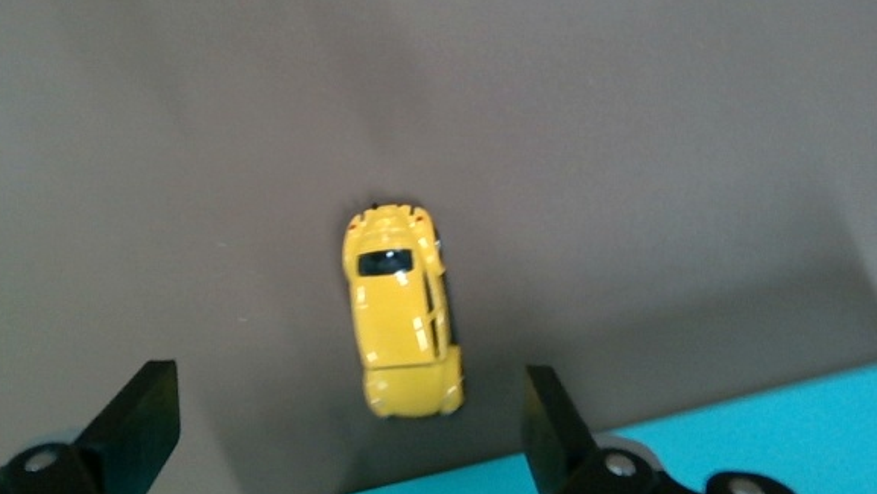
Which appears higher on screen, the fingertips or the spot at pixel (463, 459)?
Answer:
The fingertips are higher in the camera image.
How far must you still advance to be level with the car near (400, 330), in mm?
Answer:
About 97 mm.
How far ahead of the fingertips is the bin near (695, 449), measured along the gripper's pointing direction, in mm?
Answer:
The bin near (695, 449): 73 mm.
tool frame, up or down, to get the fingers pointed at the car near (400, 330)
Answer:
For pointing at the car near (400, 330), the required vertical shift in the end effector's frame is down.
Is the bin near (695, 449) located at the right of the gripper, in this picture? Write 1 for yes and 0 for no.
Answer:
1
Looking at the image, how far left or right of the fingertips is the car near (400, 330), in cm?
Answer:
1.4 cm right or so.
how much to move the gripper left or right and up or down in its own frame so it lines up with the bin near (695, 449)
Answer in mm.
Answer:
Move the gripper 138 mm right and 70 mm down.
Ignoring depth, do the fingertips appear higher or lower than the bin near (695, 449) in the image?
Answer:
In the image, the fingertips appear higher than the bin near (695, 449).
